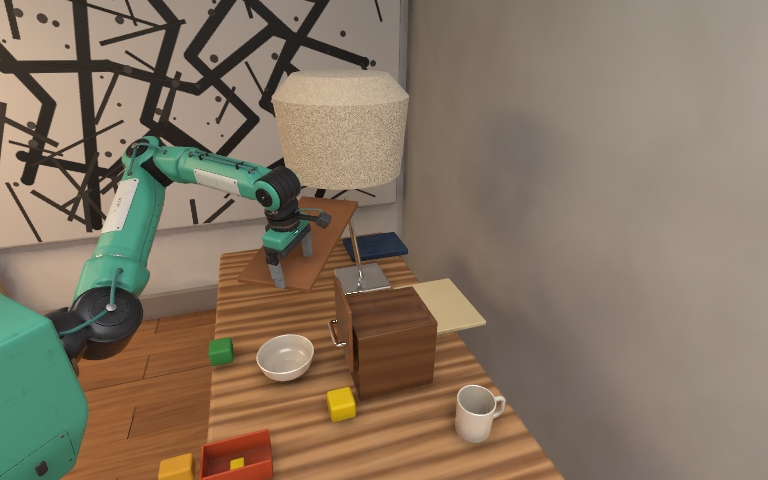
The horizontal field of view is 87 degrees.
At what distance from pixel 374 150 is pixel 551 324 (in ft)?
2.897

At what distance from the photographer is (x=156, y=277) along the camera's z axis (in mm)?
2461

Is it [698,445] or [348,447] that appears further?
[698,445]

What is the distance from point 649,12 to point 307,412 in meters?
1.244

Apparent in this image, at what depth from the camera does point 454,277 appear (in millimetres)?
2142

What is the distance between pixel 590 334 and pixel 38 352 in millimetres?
1331

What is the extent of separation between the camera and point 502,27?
4.837 ft

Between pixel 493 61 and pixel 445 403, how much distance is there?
1245mm

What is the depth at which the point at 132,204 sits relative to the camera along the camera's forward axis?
0.837 m

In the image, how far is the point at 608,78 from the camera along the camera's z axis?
3.531ft

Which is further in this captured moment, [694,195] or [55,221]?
[55,221]

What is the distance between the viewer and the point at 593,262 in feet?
3.976

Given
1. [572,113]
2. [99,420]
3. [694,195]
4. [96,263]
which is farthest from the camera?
[99,420]

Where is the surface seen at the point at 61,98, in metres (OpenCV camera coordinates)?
(-1.468, -0.644, 1.852)

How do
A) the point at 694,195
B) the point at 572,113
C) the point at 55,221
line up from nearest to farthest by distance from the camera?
the point at 694,195 < the point at 572,113 < the point at 55,221

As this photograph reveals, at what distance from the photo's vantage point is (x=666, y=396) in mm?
1039

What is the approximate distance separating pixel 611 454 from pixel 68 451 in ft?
4.530

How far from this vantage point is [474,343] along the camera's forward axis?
6.640 ft

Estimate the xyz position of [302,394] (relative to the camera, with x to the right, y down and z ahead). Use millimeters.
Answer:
(-208, 394, 1038)

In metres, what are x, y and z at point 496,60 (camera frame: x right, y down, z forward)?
(0.425, -0.678, 1.536)

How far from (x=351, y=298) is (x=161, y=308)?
189.5 centimetres

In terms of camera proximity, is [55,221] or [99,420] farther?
[55,221]

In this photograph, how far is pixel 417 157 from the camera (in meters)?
2.404
